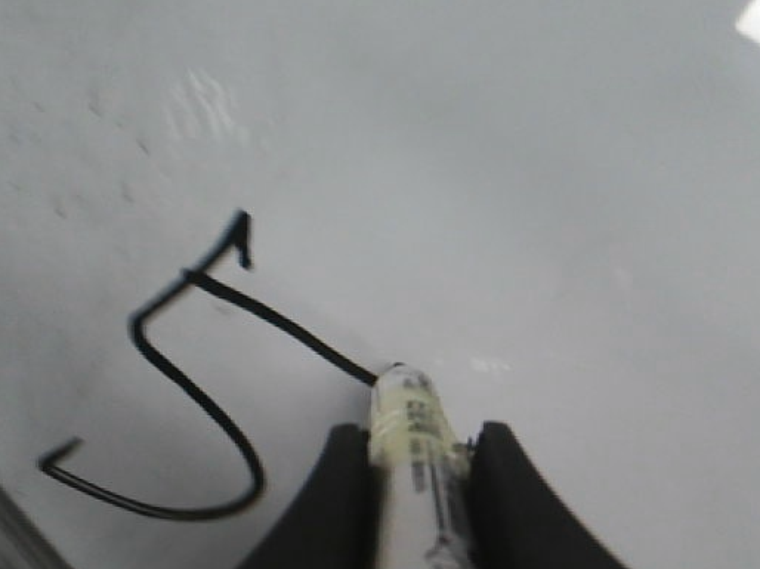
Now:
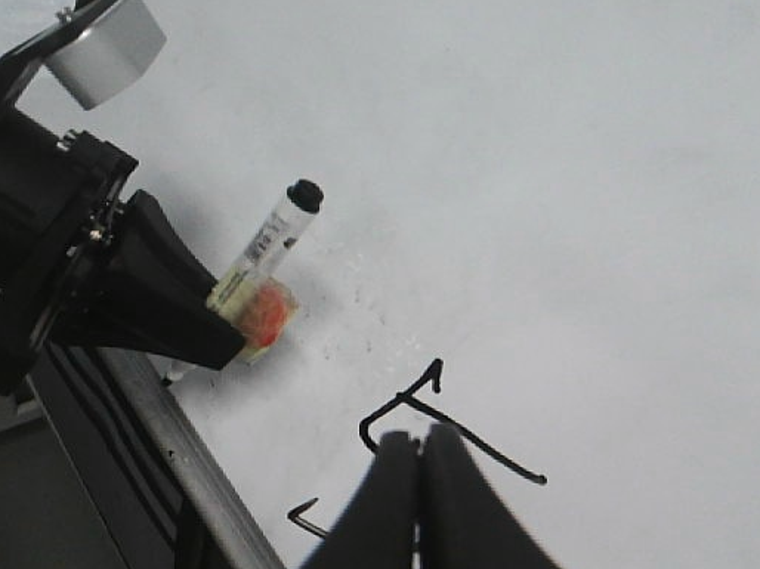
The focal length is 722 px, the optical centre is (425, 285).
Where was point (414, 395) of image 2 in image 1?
[211, 273]
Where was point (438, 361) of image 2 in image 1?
[242, 215]
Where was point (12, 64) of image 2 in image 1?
moved
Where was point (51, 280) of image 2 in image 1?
moved
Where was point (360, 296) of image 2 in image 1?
[99, 104]
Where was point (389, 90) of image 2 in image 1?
out of view
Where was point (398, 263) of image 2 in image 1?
[158, 42]
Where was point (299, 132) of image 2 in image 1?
out of view
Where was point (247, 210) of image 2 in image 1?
out of view
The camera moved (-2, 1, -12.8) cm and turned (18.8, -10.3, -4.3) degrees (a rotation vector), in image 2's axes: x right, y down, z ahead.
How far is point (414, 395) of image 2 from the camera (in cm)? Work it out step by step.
In image 1: (211, 273)
Lens distortion: small
Without the rotation = (211, 273) rotated by (-18.8, 10.3, 4.3) degrees = (333, 502)
Disparity in y = 502 - 395 = 107 px
Pixels from centre = 502 - 285 = 217 px
Depth = (focal length * move down - pixels from centre * move ahead) / disparity = (722 * 1 - 217 * (-12.8)) / 107 = (722 - (-2777.6)) / 107 = 3499.6 / 107 = 32.7 cm
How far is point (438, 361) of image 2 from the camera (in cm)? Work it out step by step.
In image 1: (242, 215)
Lens distortion: small
Without the rotation = (242, 215) rotated by (-18.8, 10.3, 4.3) degrees = (371, 445)
Disparity in y = 445 - 361 = 84 px
Pixels from centre = 445 - 285 = 160 px
Depth = (focal length * move down - pixels from centre * move ahead) / disparity = (722 * 1 - 160 * (-12.8)) / 84 = (722 - (-2048)) / 84 = 2770 / 84 = 33.0 cm
